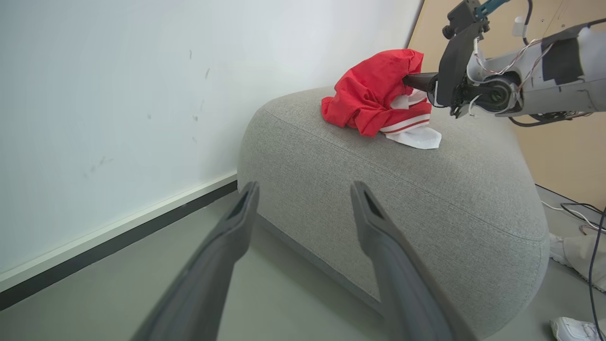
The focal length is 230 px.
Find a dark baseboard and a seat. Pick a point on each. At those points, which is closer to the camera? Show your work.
Dark baseboard: pixel (120, 239), depth: about 46.9 cm
Seat: pixel (416, 189), depth: about 32.8 cm
Depths: 32.8 < 46.9
Closer: seat
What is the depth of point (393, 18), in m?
1.064
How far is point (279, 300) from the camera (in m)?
0.477
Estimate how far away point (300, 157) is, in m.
0.398
